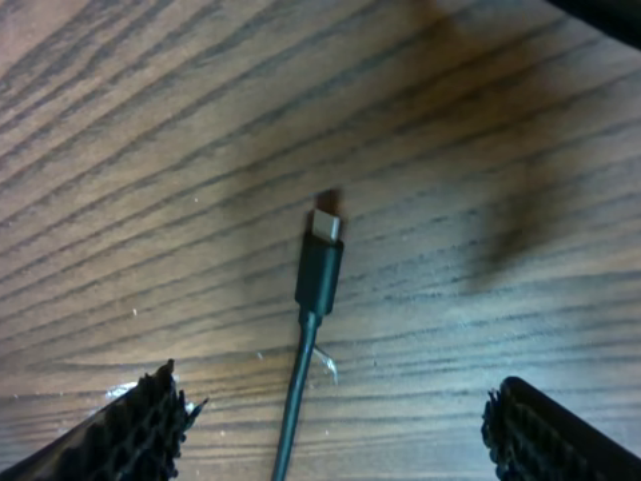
Camera distance of the point at (313, 420)?
1: 14.9 centimeters 2: 2.6 centimeters 3: 4.7 centimeters 4: 8.3 centimeters
1
Depth reading at the point at (494, 326)?
1: 32.4 centimeters 2: 11.6 centimeters 3: 19.4 centimeters 4: 54.3 centimeters
2
Distance of the point at (448, 124) relative to the point at (229, 285)?
1: 30.7 centimeters 2: 7.8 centimeters 3: 15.5 centimeters
2
Which has the lower depth value, the point at (578, 334) or the point at (303, 429)?
1: the point at (578, 334) 2: the point at (303, 429)
1
So how far away from us is the point at (425, 75) in this picture?
1: 18.8 centimeters 2: 4.7 centimeters 3: 2.3 centimeters 4: 9.4 centimeters
4
What's the range from the camera to the point at (448, 124)?
1: 4.5 centimeters 2: 9.7 centimeters
2
